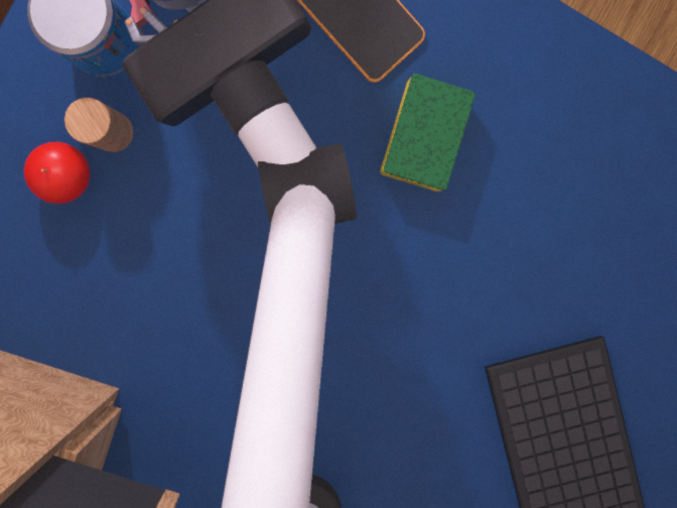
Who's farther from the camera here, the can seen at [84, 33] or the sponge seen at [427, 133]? The sponge.
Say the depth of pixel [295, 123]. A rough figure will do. Approx. 22 inches.
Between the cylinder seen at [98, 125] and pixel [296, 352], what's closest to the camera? Pixel [296, 352].
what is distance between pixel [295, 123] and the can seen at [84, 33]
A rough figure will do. Approx. 8 inches.
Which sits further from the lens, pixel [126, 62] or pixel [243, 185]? Pixel [243, 185].
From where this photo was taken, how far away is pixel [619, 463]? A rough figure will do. Approx. 29 inches.
